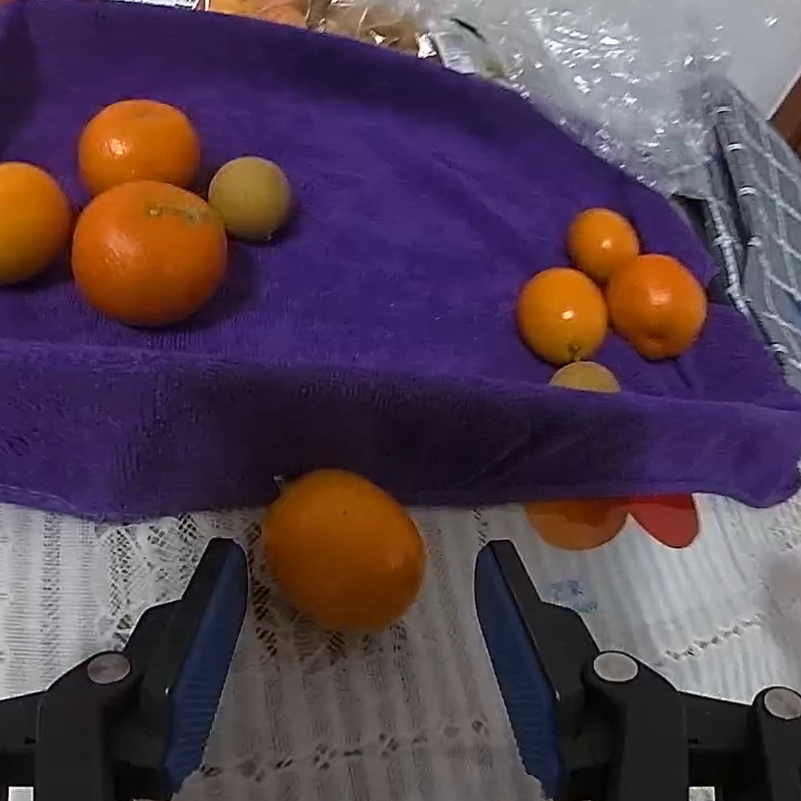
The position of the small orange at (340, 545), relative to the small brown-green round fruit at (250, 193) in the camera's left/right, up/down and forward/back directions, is 30 mm right, 92 mm down and 59 mm back.
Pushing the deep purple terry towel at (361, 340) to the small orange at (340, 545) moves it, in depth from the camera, closer
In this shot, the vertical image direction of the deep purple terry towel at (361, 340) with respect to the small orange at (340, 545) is up.
